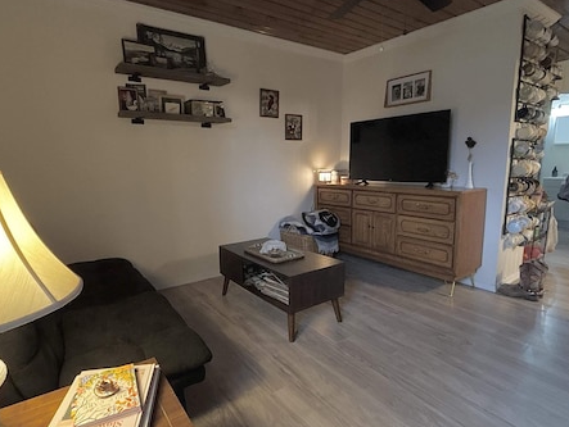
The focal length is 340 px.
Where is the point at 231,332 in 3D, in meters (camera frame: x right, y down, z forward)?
(-0.35, 0.79, 2.25)

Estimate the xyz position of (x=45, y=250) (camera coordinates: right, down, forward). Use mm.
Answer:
(-494, 76, 693)

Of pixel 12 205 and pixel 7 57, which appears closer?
pixel 12 205

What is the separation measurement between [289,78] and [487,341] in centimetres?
295

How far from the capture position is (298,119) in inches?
148

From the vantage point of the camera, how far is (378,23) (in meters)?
3.09

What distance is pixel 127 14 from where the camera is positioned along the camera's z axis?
261cm

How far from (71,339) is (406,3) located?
125 inches

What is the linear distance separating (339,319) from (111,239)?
192 cm

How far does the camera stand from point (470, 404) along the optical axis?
1609 millimetres

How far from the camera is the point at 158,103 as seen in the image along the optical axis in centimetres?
279

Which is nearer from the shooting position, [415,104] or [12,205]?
[12,205]

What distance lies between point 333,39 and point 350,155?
1.22 meters

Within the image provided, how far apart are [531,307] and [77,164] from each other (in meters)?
3.62

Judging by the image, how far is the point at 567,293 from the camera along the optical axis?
2869mm

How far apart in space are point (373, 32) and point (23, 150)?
3.16 m

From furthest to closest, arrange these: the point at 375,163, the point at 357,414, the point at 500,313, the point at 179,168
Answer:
1. the point at 375,163
2. the point at 179,168
3. the point at 500,313
4. the point at 357,414

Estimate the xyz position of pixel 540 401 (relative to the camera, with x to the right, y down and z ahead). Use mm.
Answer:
(1209, 893, 1629)

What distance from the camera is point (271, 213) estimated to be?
3.68 metres

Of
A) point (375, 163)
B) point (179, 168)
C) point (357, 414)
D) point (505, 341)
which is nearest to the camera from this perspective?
point (357, 414)

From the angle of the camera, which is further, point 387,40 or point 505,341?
point 387,40

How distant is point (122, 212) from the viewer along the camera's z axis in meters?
2.79

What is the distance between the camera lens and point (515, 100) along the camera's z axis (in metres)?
2.75
